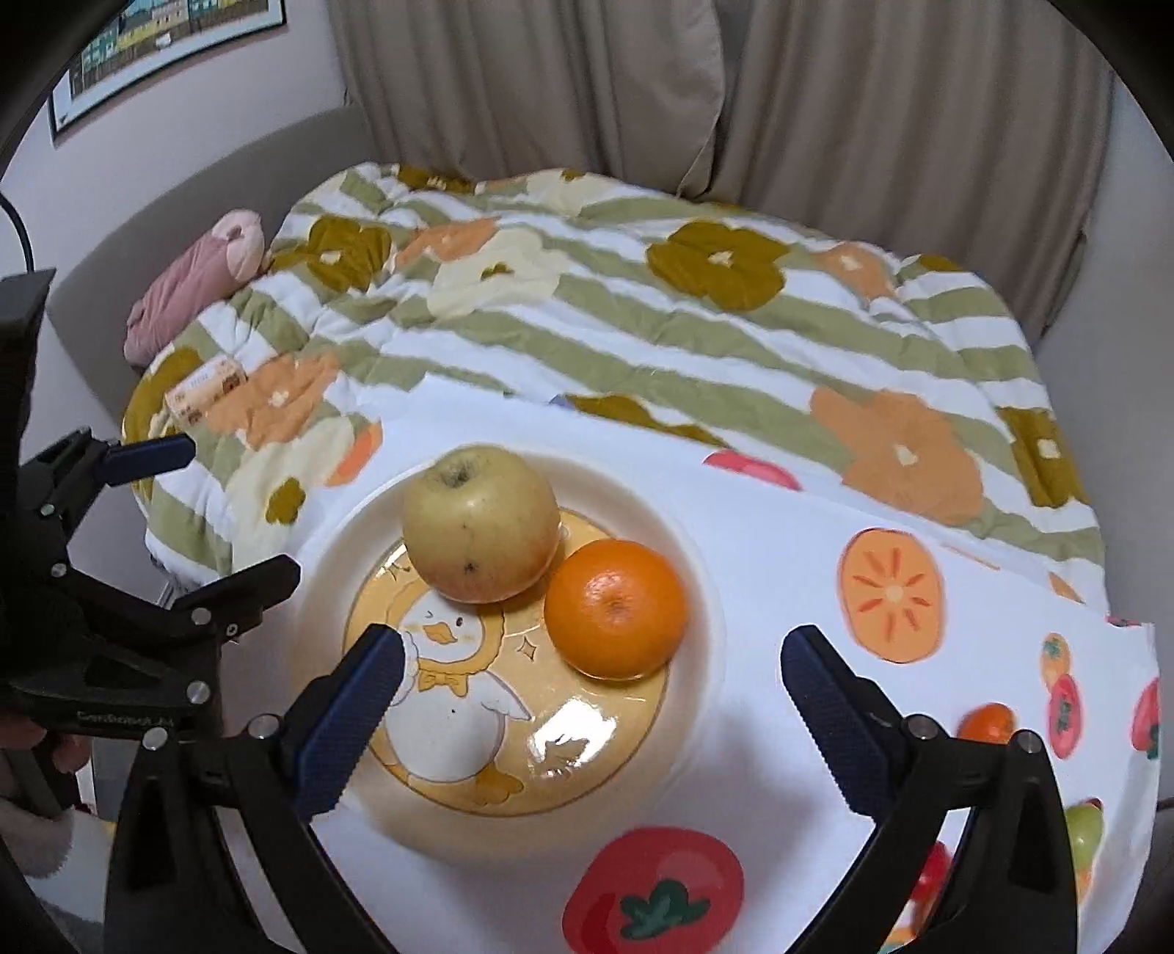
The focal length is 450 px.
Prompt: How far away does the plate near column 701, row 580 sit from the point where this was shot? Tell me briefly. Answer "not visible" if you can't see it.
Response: The camera is 0.186 m from the plate near column 701, row 580.

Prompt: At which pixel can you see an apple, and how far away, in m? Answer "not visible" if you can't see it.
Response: column 481, row 525, 0.171 m

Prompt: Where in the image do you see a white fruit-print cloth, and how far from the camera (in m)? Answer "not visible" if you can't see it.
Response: column 808, row 588, 0.217 m

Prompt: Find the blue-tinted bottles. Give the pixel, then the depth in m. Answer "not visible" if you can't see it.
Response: not visible

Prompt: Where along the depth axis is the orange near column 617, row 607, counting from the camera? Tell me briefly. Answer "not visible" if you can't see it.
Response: The camera is 0.164 m from the orange near column 617, row 607.

